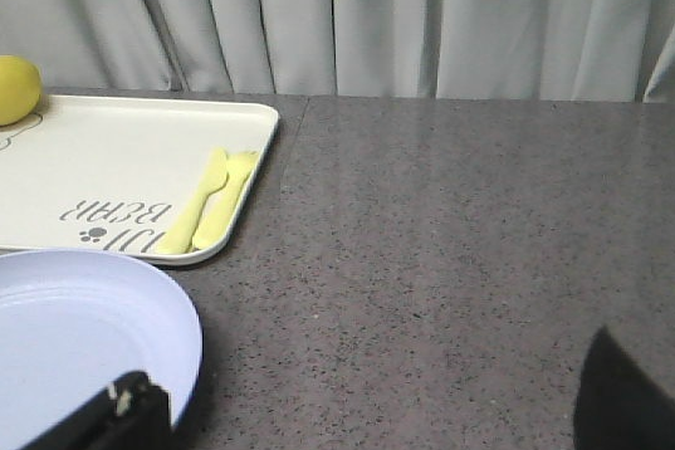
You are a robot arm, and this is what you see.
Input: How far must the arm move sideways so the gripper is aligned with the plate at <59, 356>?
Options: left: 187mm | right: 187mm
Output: left: 187mm
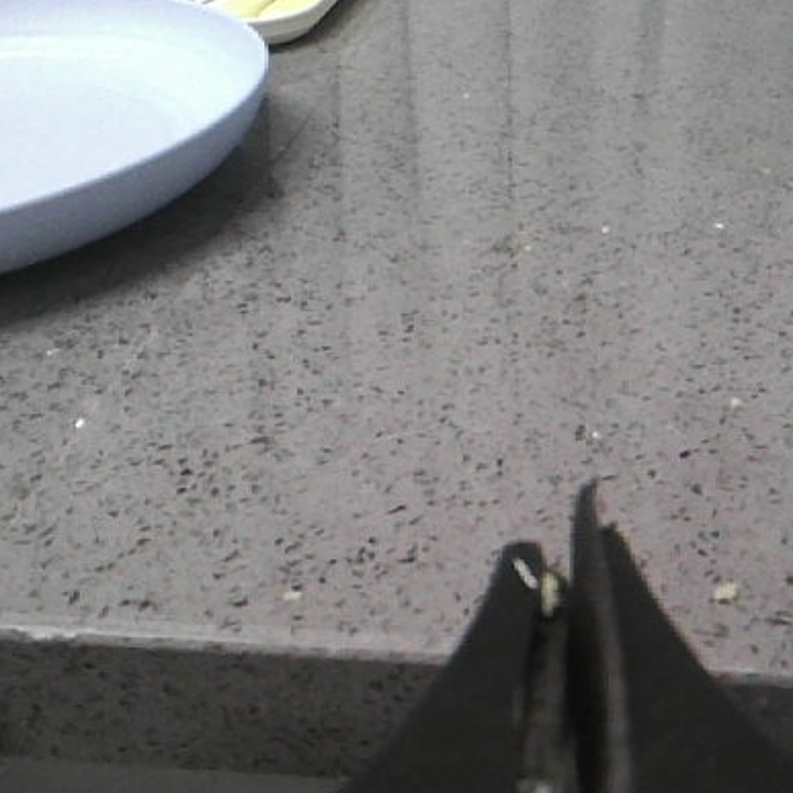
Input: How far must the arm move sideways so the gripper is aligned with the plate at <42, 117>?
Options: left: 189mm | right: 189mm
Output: left: 189mm
